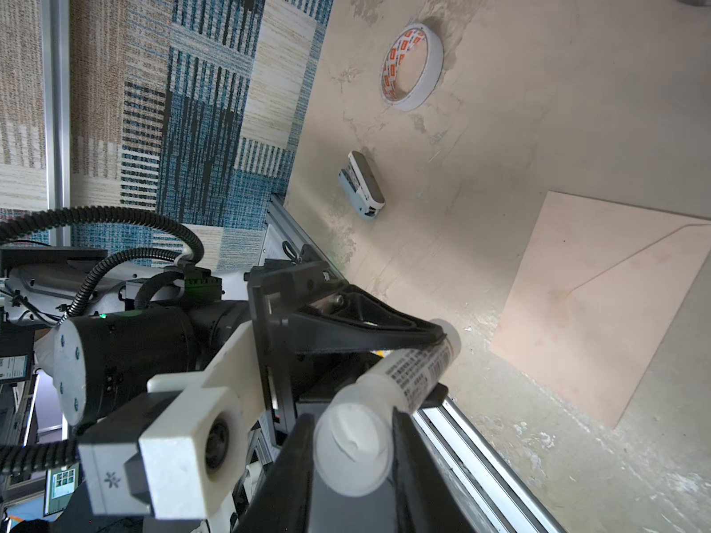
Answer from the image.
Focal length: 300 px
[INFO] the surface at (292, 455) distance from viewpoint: 2.9 inches
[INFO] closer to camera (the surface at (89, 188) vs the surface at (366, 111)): the surface at (366, 111)
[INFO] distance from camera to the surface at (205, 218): 27.9 inches
